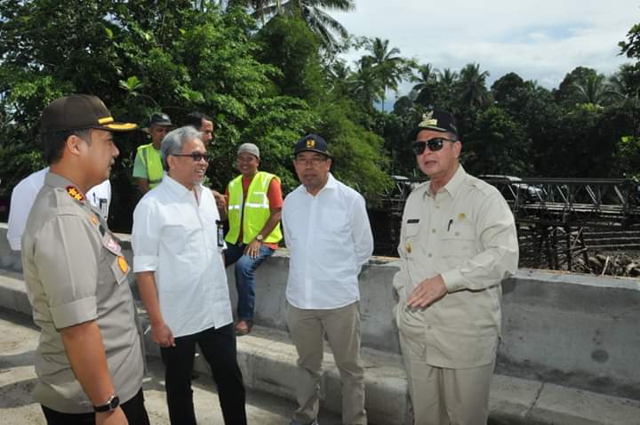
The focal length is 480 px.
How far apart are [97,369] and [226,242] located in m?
2.95

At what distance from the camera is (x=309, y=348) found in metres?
3.27

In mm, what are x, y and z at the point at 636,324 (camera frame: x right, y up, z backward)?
(2004, -706, -3029)

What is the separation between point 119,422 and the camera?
1677 mm

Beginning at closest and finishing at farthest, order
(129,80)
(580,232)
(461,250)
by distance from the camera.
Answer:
(461,250) < (129,80) < (580,232)

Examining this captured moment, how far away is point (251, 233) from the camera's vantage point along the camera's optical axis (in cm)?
434

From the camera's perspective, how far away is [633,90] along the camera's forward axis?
7391mm

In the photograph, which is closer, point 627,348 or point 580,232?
point 627,348

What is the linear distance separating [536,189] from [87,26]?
24.0 meters

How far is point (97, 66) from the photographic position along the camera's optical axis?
11.7m

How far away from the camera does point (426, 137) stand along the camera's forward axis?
99.3 inches

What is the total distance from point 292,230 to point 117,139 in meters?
10.1

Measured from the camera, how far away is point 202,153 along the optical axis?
2.83 m

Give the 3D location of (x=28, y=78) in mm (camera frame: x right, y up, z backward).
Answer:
(-6388, 2926, -10477)

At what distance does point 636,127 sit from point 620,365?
40725mm

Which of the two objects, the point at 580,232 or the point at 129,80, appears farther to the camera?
the point at 580,232

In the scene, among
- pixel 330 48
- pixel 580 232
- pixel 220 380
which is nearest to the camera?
pixel 220 380

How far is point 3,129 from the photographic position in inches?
519

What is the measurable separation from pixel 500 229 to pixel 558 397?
5.12ft

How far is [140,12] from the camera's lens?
12.6 m

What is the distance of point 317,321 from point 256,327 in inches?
63.1

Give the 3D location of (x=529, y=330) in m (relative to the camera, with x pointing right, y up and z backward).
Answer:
(1.49, -0.84, -3.40)

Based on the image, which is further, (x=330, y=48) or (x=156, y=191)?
(x=330, y=48)
